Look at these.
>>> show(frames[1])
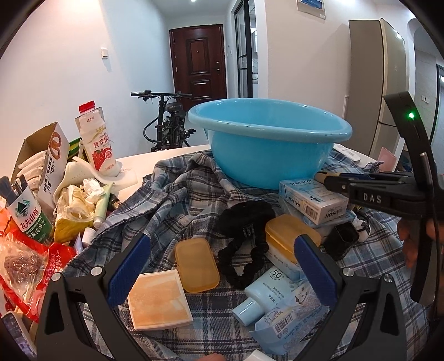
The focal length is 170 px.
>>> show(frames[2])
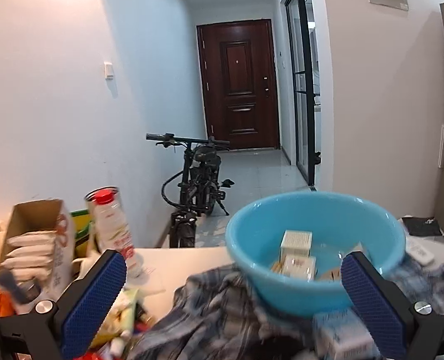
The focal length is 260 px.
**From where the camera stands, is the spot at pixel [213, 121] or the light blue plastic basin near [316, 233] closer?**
The light blue plastic basin near [316, 233].

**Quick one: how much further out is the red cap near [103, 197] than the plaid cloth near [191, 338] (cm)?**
13.4 centimeters.

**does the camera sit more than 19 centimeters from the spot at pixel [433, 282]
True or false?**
True.

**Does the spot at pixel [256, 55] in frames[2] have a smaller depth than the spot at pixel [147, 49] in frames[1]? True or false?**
False.

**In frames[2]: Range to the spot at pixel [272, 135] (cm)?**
403.7 centimeters.

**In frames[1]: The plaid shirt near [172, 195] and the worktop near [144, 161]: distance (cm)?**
22.5 centimeters.

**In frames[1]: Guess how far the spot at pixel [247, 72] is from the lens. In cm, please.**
199.8 centimeters.

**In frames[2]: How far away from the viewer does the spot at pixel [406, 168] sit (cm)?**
145.0 centimeters.

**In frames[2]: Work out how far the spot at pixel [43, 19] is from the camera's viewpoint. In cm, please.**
65.6 centimeters.

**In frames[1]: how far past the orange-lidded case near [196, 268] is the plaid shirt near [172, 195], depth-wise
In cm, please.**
7.6 centimeters.

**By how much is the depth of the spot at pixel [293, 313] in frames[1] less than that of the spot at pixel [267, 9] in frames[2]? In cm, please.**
318.7 centimeters.

